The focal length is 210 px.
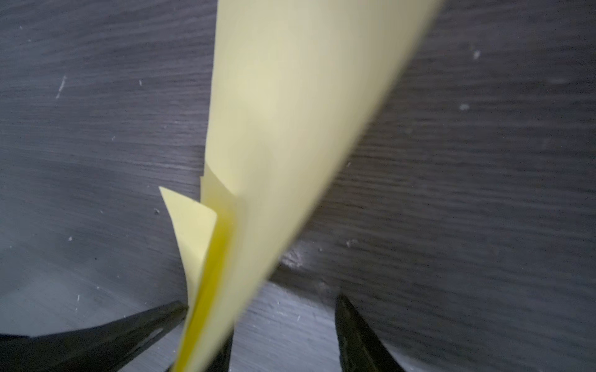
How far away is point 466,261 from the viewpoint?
7.4 cm

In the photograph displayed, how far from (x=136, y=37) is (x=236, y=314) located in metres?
0.153

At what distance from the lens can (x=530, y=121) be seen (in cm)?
6.2

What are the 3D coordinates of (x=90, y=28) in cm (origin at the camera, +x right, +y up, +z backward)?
(-11.6, 8.8, -12.4)

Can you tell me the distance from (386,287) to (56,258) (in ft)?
0.903

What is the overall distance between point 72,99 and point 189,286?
14.2cm

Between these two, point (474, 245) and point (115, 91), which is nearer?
point (474, 245)

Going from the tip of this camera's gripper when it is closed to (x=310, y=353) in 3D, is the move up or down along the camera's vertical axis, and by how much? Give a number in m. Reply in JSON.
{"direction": "down", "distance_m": 0.028}

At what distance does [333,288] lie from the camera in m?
0.095

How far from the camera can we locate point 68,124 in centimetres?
14.8

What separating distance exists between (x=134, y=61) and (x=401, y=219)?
0.500 ft

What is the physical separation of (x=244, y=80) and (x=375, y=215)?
0.247ft

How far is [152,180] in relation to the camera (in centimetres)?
12.5

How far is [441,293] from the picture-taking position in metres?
0.079

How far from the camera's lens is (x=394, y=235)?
0.267ft

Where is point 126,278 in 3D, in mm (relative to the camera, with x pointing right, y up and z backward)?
(-118, -64, -155)

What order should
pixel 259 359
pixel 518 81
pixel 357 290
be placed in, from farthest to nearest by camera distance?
pixel 259 359 → pixel 357 290 → pixel 518 81

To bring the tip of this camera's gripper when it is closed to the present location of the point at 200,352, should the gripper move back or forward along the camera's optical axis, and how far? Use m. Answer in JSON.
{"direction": "back", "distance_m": 0.026}

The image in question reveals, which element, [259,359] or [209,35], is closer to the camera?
[209,35]

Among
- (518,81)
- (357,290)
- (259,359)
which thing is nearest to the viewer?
(518,81)

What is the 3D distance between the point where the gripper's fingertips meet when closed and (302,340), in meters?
0.027

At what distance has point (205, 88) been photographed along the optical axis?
0.100 m

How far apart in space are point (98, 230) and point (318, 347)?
0.561 ft

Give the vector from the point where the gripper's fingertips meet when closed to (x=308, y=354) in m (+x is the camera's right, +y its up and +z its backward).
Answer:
(0.013, -0.029, -0.012)

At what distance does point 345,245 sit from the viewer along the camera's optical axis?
3.52 inches

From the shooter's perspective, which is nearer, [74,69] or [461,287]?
[461,287]

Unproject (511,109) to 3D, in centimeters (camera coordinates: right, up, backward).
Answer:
(6.8, 2.2, -6.3)
